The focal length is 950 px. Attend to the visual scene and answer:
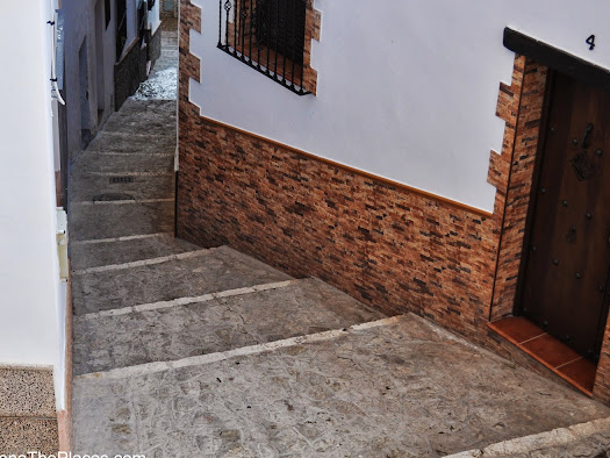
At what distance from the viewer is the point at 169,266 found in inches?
400

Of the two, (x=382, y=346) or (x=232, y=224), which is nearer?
(x=382, y=346)

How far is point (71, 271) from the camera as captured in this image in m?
9.87

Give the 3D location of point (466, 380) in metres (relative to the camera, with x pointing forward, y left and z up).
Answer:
(7.29, -1.24, -1.16)

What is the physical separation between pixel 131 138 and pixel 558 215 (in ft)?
35.8

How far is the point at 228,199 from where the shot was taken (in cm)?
1075

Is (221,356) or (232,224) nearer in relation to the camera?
(221,356)

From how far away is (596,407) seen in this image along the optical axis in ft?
22.8

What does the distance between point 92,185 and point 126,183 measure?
51 centimetres

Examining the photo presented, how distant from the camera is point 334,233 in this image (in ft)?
30.3

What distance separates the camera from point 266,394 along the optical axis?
6911 millimetres

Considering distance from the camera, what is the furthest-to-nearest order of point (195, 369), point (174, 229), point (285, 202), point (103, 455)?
1. point (174, 229)
2. point (285, 202)
3. point (195, 369)
4. point (103, 455)

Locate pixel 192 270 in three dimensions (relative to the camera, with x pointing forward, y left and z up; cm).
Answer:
(1007, 120, -44)

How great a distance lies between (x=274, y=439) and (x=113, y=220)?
715 centimetres

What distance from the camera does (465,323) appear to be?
26.4 feet

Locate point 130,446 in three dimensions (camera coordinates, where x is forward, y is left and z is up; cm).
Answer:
(615, 113, -142)

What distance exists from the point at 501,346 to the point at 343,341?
4.22 ft

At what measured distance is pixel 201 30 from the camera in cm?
1068

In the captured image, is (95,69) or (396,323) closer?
(396,323)

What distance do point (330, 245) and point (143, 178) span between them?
20.0 feet

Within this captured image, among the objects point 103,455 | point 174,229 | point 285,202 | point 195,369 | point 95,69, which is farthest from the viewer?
point 95,69

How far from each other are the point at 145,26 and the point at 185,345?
1578 centimetres

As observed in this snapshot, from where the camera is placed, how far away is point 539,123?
24.3 ft
